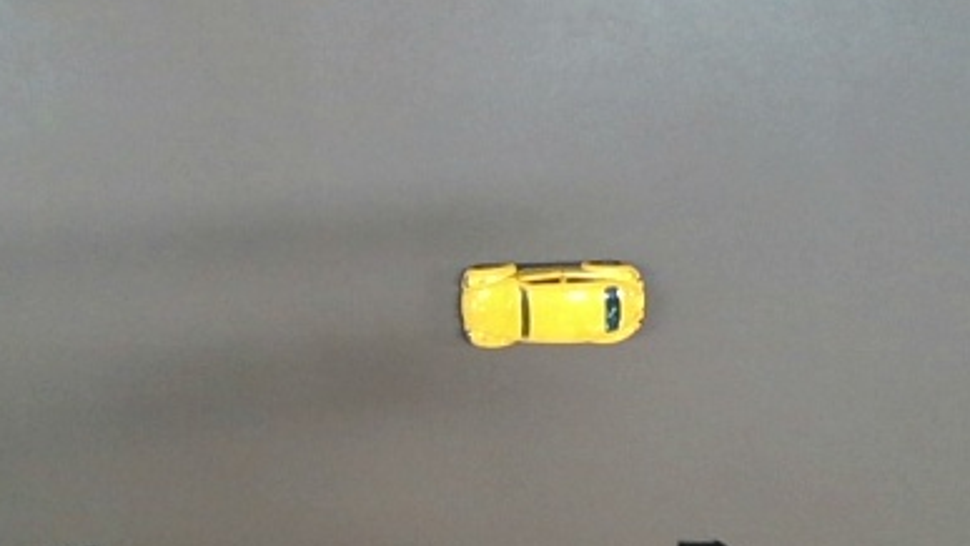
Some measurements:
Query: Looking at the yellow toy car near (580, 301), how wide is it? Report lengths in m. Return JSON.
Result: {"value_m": 0.045}
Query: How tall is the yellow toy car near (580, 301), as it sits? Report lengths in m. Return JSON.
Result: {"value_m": 0.028}
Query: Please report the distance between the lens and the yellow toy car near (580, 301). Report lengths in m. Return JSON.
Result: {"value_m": 0.556}
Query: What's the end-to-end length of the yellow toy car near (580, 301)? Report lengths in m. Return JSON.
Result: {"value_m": 0.105}
